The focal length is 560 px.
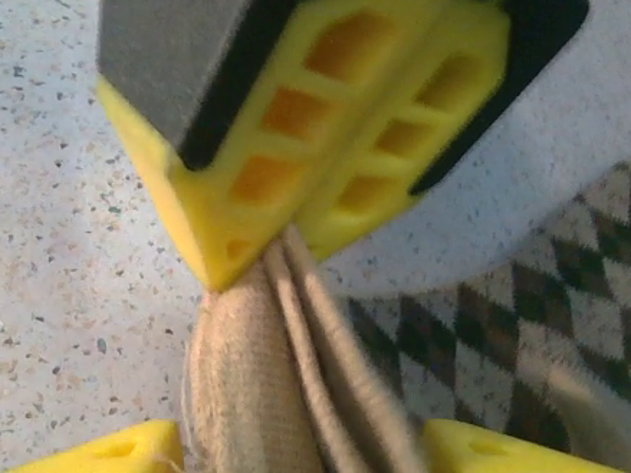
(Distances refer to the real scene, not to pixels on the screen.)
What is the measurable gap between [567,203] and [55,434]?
231mm

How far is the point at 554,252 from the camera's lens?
0.788ft

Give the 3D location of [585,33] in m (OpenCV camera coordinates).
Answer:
(0.167, -0.125, 0.353)

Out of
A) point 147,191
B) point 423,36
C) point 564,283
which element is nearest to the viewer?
point 423,36

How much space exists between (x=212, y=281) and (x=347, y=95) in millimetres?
39

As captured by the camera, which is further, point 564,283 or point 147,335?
point 564,283

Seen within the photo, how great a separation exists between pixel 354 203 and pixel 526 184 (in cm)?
18.7

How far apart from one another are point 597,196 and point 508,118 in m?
0.056

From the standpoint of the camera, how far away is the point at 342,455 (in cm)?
7.5

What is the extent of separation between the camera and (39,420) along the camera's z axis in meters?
0.148

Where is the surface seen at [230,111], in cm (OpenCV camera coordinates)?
(-1.0, -1.5, 6.8)

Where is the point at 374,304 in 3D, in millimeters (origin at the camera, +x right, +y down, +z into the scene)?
(21, 24, 201)

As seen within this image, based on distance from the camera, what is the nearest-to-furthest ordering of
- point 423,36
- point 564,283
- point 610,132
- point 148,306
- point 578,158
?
1. point 423,36
2. point 148,306
3. point 564,283
4. point 578,158
5. point 610,132

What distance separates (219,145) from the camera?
0.072 m

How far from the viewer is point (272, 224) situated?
8.8cm

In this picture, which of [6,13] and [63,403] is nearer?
[63,403]

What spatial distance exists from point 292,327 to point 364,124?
1.26 inches

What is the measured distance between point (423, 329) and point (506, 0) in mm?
142

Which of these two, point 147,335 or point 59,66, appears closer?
point 147,335

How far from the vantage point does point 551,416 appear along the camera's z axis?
196 mm

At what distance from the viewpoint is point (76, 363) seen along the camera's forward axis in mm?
159

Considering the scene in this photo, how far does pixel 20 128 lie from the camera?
0.191 m

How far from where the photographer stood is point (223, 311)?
0.303 feet
